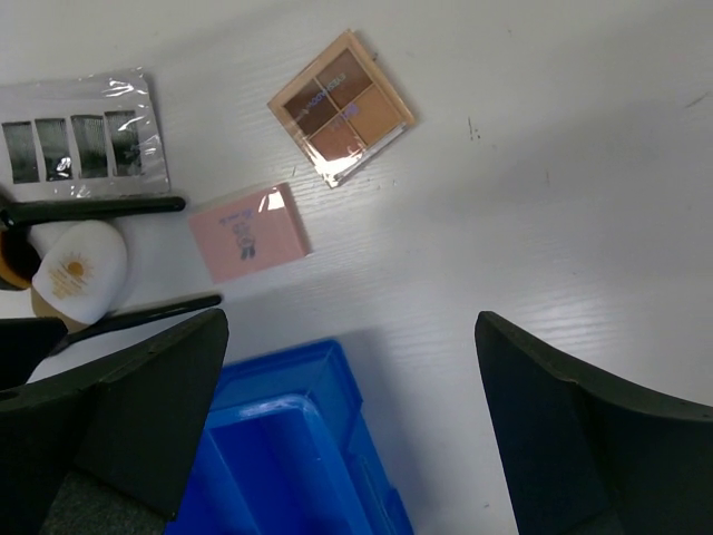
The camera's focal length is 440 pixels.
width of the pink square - 4.8cm
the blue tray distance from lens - 35.0cm
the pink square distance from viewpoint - 29.9cm
